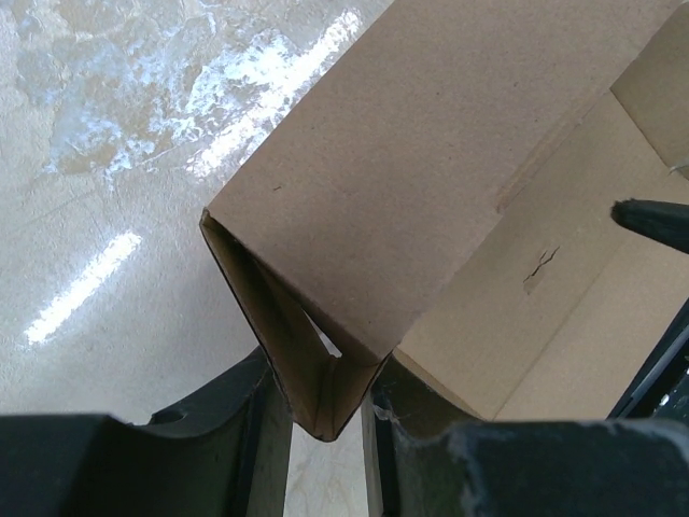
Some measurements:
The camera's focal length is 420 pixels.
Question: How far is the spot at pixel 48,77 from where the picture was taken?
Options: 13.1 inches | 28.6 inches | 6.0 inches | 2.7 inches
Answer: 6.0 inches

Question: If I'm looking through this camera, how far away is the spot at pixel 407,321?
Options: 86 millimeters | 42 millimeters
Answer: 86 millimeters

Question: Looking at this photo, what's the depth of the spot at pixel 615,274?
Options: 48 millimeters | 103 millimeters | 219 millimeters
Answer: 219 millimeters

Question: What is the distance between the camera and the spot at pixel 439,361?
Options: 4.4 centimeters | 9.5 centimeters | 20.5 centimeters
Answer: 20.5 centimeters

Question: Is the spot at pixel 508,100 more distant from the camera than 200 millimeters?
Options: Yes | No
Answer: No

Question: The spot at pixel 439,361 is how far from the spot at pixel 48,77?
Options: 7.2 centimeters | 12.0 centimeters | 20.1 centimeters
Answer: 20.1 centimeters

